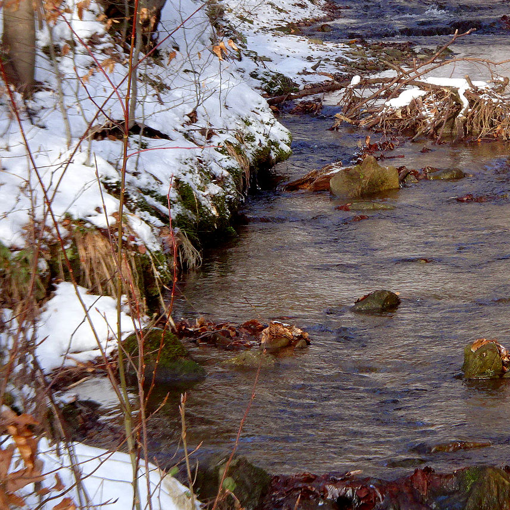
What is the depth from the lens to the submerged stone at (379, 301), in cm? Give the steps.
Opposite edges: (354, 303), (401, 301)
Actual span across the line of sight ≈ 21.8 cm
Span in the image = √((401 − 354)² + (303 − 301)²) = 47 px
Focal length ≈ 2880 px
Depth = focal length × actual span ÷ span in the image = 2880 × 21.8 ÷ 47 = 1335.8 cm
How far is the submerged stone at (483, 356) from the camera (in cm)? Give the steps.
Opposite edges: (463, 360), (504, 360)
Actual span across the line of sight ≈ 16.4 cm
Span in the image = 504 − 463 = 41 px
Depth = focal length × actual span ÷ span in the image = 2880 × 16.4 ÷ 41 = 1152.0 cm
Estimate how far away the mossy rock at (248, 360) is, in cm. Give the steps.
Opposite edges: (222, 363), (274, 358)
Actual span across the line of sight ≈ 22.0 cm
Span in the image = √((274 − 222)² + (363 − 358)²) = 52 px
Depth = focal length × actual span ÷ span in the image = 2880 × 22.0 ÷ 52 = 1218.5 cm
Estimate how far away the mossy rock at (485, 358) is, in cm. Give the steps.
Opposite edges: (464, 360), (504, 360)
Actual span across the line of sight ≈ 16.3 cm
Span in the image = 504 − 464 = 40 px
Depth = focal length × actual span ÷ span in the image = 2880 × 16.3 ÷ 40 = 1173.6 cm
